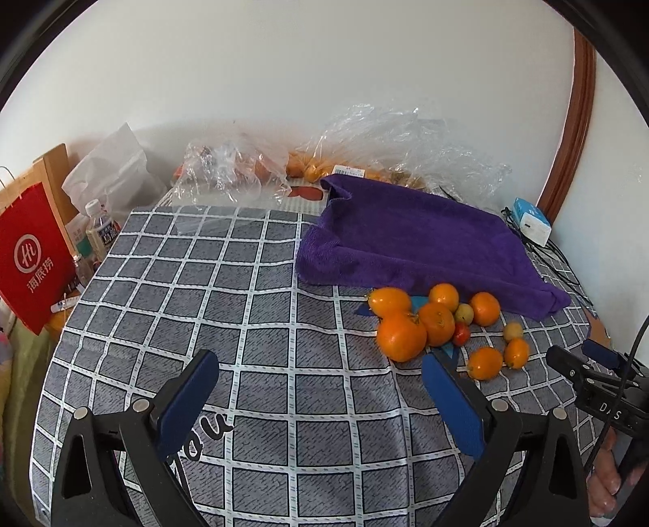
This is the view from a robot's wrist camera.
depth of point (x=178, y=215)
Measure in centimetres. Tell me briefly. -> Estimated at 28.7 cm.
depth of point (x=331, y=235)
Measure in centimetres. Tell me briefly. -> Estimated at 24.4 cm.
depth of point (x=298, y=467)
Measure in centimetres. Tell me briefly. -> Estimated at 12.9 cm.
